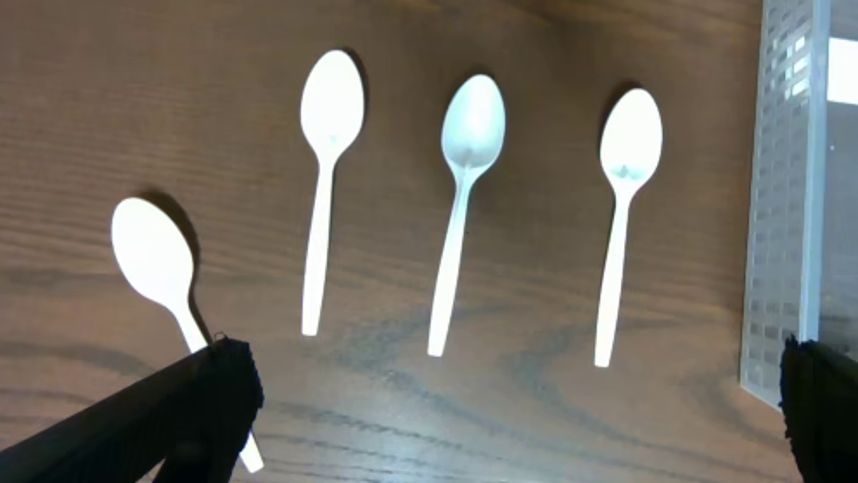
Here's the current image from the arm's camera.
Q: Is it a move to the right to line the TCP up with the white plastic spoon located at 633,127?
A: Yes.
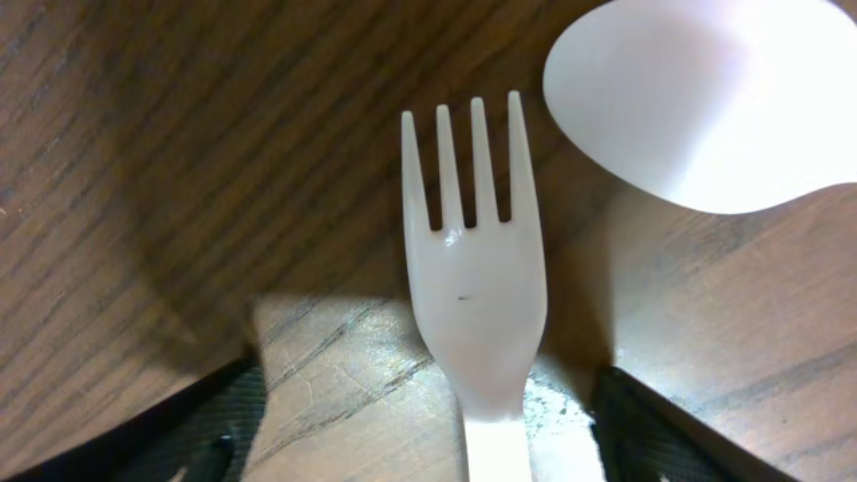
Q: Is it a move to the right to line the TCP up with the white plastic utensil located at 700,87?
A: Yes.
